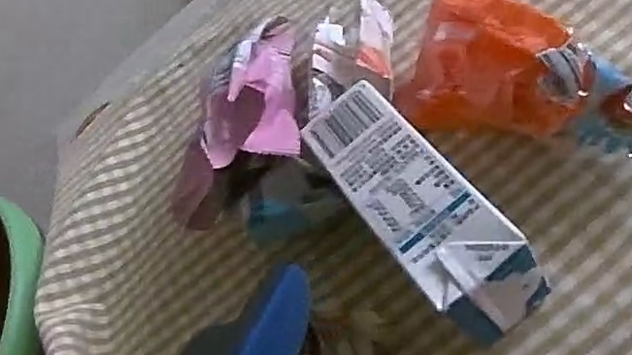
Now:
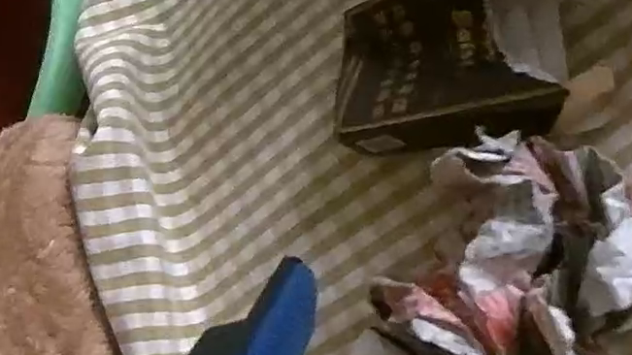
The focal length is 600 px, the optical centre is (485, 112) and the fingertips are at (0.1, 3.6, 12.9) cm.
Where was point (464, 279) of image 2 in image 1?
out of view
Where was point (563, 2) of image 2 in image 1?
[371, 338]
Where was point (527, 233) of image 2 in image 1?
out of view
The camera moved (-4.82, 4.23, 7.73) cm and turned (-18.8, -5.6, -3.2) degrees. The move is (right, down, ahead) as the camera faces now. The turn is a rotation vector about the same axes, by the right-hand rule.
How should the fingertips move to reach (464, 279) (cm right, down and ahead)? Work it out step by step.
Match in image 1: out of view, so can't triangulate
Depth by eye ≈ 13.1 cm
Right of the camera = (x − centre x) × depth / focal length = (464 − 485) × 13.1 / 600 = -0.5 cm
Down from the camera = (y − centre y) × depth / focal length = (279 − 112) × 13.1 / 600 = 3.6 cm
Offset = (right, down, depth) − fingertips = (-0.5, 3.6, 13.1) − (0.1, 3.6, 12.9) = (-0.6, 0.0, 0.2) cm
If I closed now, would that point be between the fingertips? yes
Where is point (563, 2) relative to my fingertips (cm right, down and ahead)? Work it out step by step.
Match in image 1: (371, 338)
Lens distortion: large, but it has little effect on this depth
With the camera's turn undone = (371, 338) rotated by (18.8, 5.6, 3.2) degrees = (430, 125)
Shift in x = 430 − 563 = -133 px
Pixels from centre = 430 − 485 = -55 px
Depth = (focal length × move right − pixels from centre × move ahead) / shift = (600 × (-4.82) − (-55) × 7.73) / (-133) = (-2892 − (-425.15)) / (-133) = -2466.85 / (-133) = 18.5 cm
Right of the camera = (x − centre x) × depth / focal length = (563 − 485) × 18.5 / 600 = 2.4 cm
Down from the camera = (y − centre y) × depth / focal length = (2 − 112) × 18.5 / 600 = -3.4 cm
Offset = (right, down, depth) − fingertips = (2.4, -3.4, 18.5) − (0.1, 3.6, 12.9) = (2.3, -7.0, 5.6) cm
If I closed now, would that point be between the fingertips? no
